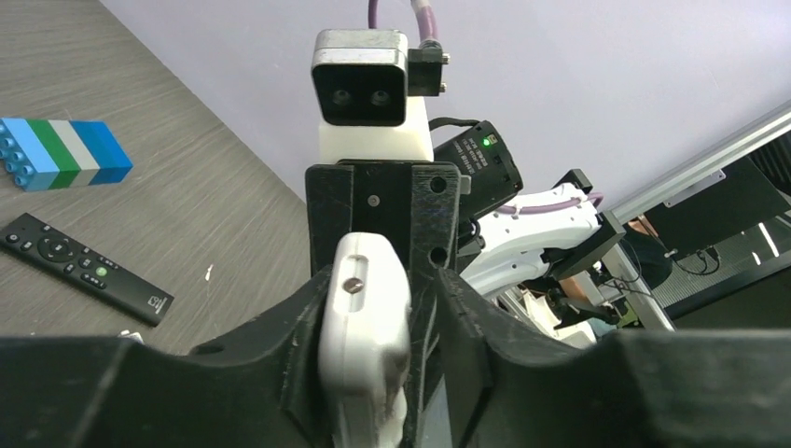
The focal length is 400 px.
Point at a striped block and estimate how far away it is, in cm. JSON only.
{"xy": [59, 153], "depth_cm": 40.0}
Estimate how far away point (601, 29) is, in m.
0.62
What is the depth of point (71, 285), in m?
0.37
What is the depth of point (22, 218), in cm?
36.1
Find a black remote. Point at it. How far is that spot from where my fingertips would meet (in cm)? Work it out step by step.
Where the fingertips would meet: at (386, 274), depth ~ 14.9 cm
Black remote: at (39, 245), depth ~ 35.6 cm
Forward = object depth - fingertip depth = 35.6 - 14.9 = 20.7 cm
Right of the fingertips ~ -31.5 cm
Down from the fingertips ~ 0.0 cm
Straight-line distance = sqrt(forward**2 + right**2 + down**2) = sqrt(20.7**2 + (-31.5)**2 + 0.0**2) = 37.7 cm
